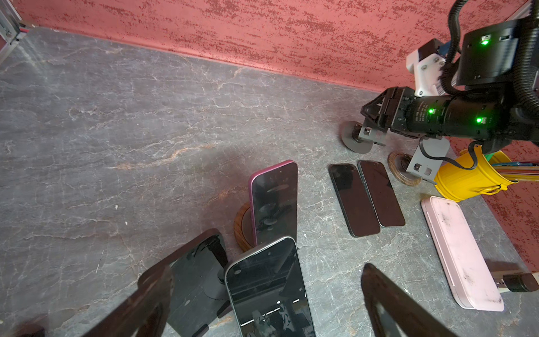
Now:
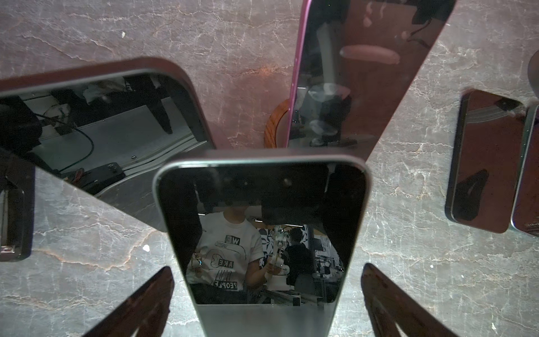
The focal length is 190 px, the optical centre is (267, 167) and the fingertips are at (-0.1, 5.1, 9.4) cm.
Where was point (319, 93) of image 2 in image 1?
[264, 209]
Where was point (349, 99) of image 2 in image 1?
[277, 205]
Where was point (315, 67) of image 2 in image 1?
[258, 198]
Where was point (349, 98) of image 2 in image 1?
[276, 205]
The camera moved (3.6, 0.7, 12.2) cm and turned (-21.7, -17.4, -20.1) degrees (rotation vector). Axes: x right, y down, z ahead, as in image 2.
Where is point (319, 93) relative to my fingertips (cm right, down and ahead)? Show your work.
Match in image 1: (264, 209)
Lens distortion: small, but non-square pixels can throw off triangulation
Depth by eye: about 10.6 cm
Right of the camera: about 2.9 cm
Down from the camera: about -3.8 cm
Offset = (right, down, depth) - fingertips = (2.9, -3.8, 10.6) - (-0.1, 5.1, 9.4) = (3.0, -8.9, 1.2) cm
Between the fingers? no
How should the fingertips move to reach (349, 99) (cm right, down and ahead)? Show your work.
Match in image 1: (277, 205)
Lens distortion: small, but non-square pixels can throw off triangulation
Depth by eye: about 11.2 cm
Right of the camera: about 4.9 cm
Down from the camera: about -3.7 cm
Offset = (right, down, depth) - fingertips = (4.9, -3.7, 11.2) - (-0.1, 5.1, 9.4) = (5.0, -8.8, 1.8) cm
Between the fingers? no
